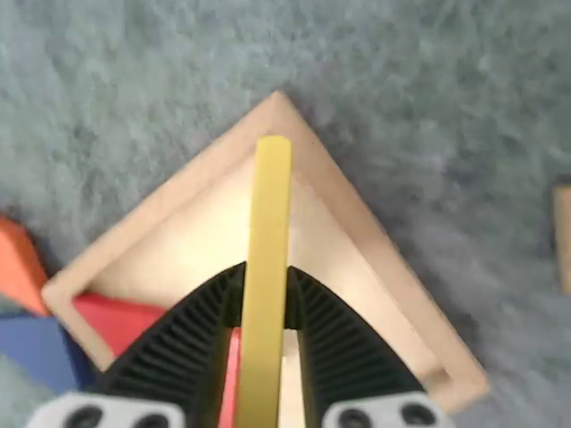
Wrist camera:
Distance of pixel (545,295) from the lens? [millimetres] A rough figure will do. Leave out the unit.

139

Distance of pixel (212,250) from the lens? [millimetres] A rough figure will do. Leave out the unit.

155

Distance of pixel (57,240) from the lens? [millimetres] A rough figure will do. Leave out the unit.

169

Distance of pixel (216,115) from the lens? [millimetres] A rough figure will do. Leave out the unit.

145

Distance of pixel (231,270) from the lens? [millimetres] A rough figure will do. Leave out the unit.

120

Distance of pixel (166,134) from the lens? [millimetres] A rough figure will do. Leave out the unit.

150

